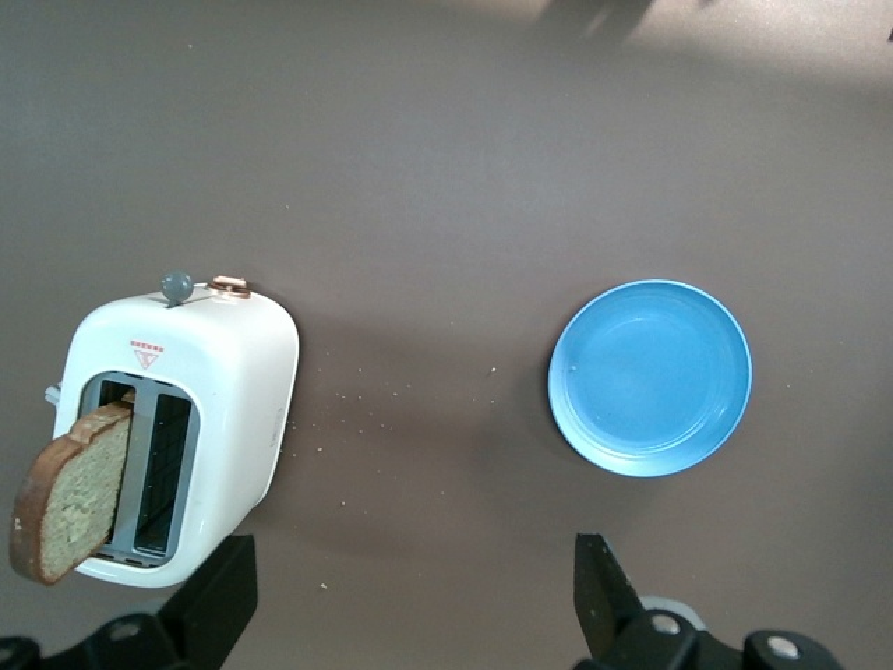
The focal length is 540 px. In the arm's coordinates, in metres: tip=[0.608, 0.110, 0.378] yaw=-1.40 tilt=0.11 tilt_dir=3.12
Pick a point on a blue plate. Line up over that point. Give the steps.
Blue plate: pixel (652, 378)
Going straight down, the gripper lands at: (448, 329)
Error right in the picture: about 0.205 m
Error up in the picture: about -0.054 m
Picture right, in the arm's axes = (cos(yaw), sin(yaw)) = (cos(-1.40), sin(-1.40)) = (0.170, -0.985)
Picture up, in the arm's axes = (-sin(yaw), cos(yaw)) = (0.985, 0.170)
Move = error right * picture right + error up * picture up = 0.205 * (0.170, -0.985) + (-0.054) * (0.985, 0.170) = (-0.018, -0.211) m
New position = tip + move = (0.608, 0.110) + (-0.018, -0.211) = (0.590, -0.101) m
Distance to move = sqrt((-0.018)^2 + (-0.211)^2) = 0.212 m
Lined up before the move (within 0.02 m)? 0.212 >= 0.02, so no
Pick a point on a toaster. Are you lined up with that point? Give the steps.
Toaster: pixel (225, 378)
Going straight down, the gripper lands at: (448, 329)
Error right in the picture: about -0.156 m
Error up in the picture: about -0.006 m
Picture right, in the arm's axes = (cos(yaw), sin(yaw)) = (cos(-1.40), sin(-1.40)) = (0.170, -0.985)
Picture up, in the arm's axes = (-sin(yaw), cos(yaw)) = (0.985, 0.170)
Move = error right * picture right + error up * picture up = -0.156 * (0.170, -0.985) + (-0.006) * (0.985, 0.170) = (-0.032, 0.153) m
New position = tip + move = (0.608, 0.110) + (-0.032, 0.153) = (0.576, 0.263) m
Distance to move = sqrt((-0.032)^2 + 0.153^2) = 0.156 m
Lined up (within 0.02 m)? 0.156 >= 0.02, so no
